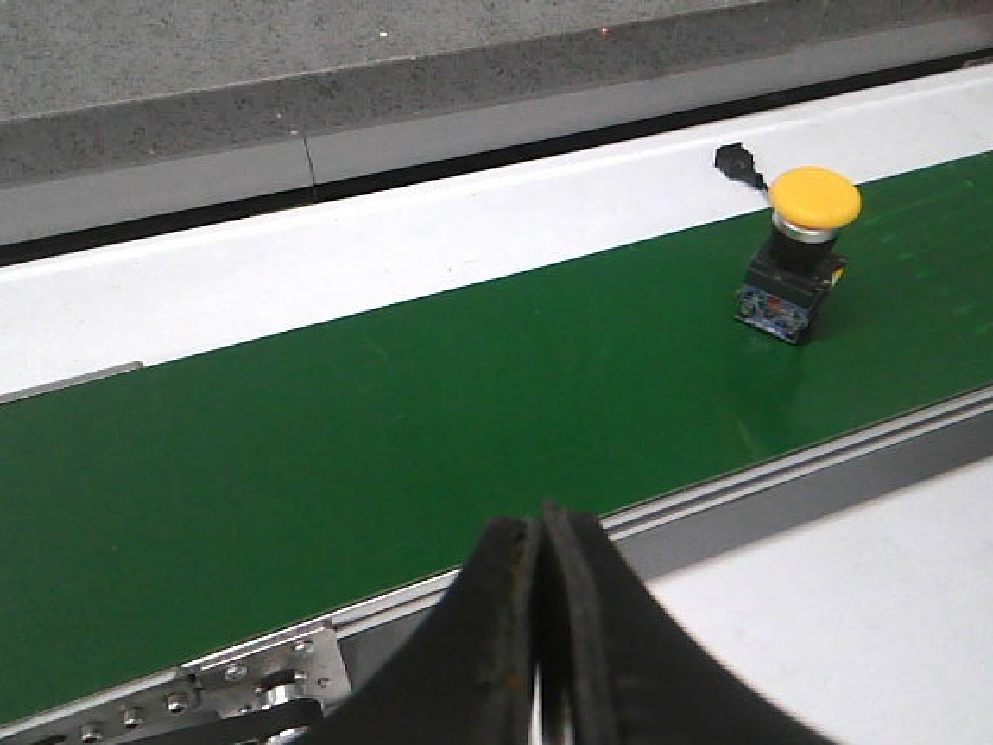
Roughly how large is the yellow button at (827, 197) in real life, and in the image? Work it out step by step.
Real span ≈ 3.5 cm
Edge pixels: (771, 197), (859, 197)
Span in pixels = 859 - 771 = 88 px
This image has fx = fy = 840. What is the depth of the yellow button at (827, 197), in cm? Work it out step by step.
Depth = focal length × real span / span in pixels = 840 × 3.5 / 88 = 33.4 cm
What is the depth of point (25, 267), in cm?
53.5
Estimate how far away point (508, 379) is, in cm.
39.1
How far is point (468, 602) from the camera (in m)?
0.091
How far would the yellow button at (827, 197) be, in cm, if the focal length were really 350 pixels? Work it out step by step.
Depth = focal length × real span / span in pixels = 350 × 3.5 / 88 = 13.9 cm
